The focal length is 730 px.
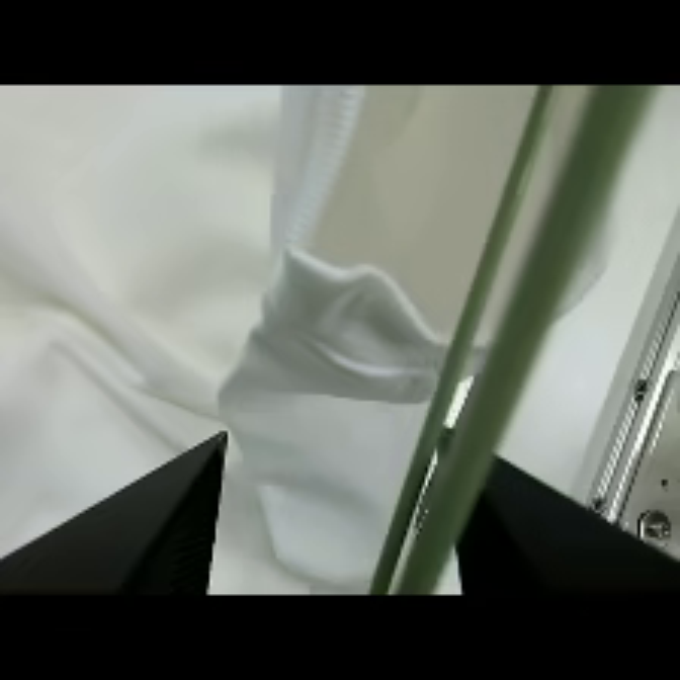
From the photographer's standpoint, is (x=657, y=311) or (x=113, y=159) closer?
(x=113, y=159)

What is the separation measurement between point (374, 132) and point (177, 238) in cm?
11.0

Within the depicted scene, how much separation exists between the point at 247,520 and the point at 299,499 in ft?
0.079

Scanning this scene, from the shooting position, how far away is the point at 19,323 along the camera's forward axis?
10.56 inches

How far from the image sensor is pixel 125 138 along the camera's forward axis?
0.969 ft

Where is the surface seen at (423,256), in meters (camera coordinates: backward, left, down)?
(-0.348, -0.051, -0.045)

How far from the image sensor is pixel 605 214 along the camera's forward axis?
1.303ft

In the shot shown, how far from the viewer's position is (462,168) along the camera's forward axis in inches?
14.32

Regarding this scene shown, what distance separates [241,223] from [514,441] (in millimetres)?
170

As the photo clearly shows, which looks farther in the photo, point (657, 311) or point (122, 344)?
point (657, 311)

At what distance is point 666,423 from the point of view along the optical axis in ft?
1.215

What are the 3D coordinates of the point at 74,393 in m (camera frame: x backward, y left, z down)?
(-0.274, 0.091, 0.016)

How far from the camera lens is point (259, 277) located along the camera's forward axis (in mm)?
313

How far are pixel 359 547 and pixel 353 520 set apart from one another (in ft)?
0.040

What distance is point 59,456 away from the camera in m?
0.269

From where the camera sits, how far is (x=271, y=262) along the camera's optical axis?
31.7 cm

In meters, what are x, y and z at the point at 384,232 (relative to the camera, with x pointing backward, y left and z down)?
(-0.341, -0.031, -0.056)

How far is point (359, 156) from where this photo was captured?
0.338m

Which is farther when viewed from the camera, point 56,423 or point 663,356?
point 663,356

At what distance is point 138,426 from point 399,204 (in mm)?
160
